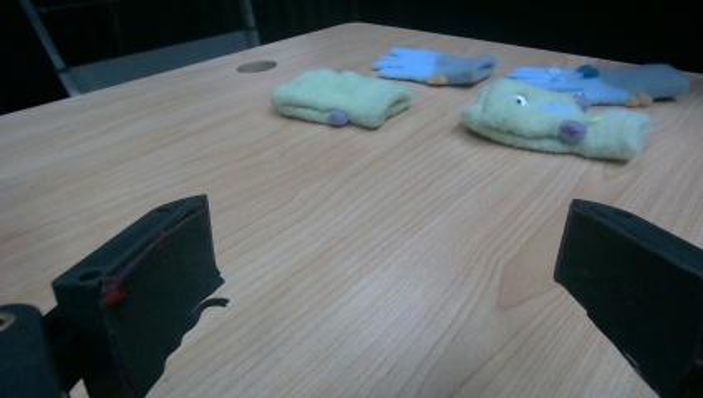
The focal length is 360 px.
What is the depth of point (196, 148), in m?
0.281
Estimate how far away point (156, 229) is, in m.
0.071
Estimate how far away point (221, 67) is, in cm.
45.9
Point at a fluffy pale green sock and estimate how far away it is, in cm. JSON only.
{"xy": [538, 120], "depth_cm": 24.5}
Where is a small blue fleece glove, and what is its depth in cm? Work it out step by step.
Pixel: (428, 67)
Opposite edges: (376, 62), (491, 74)
Size in pixels = √((491 - 376)² + (74 - 62)²) = 116 px
Actual size ≈ 12.7 cm
Distance from the camera = focal length × actual size / size in pixels = 360 × 12.7 / 116 = 39.4 cm
